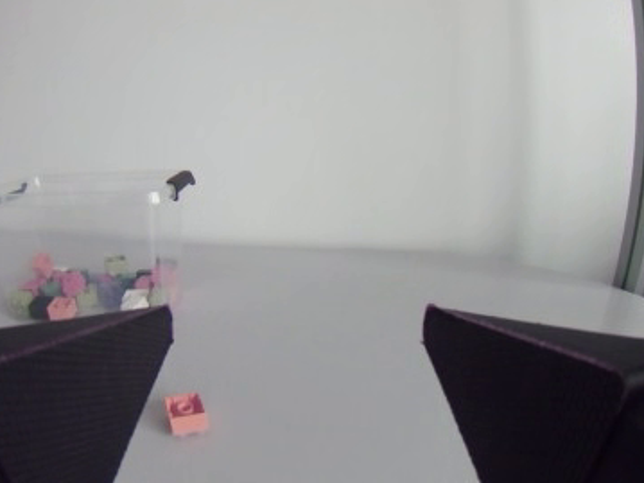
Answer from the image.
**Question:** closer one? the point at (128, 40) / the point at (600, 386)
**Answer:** the point at (600, 386)

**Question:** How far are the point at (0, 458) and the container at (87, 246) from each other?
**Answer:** 439 mm

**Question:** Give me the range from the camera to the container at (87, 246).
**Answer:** 414 mm

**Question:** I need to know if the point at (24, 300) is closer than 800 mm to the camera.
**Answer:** yes

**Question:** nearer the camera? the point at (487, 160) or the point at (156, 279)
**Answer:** the point at (156, 279)

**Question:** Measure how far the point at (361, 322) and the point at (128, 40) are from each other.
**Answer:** 718 mm

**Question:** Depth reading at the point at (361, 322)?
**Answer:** 520 mm

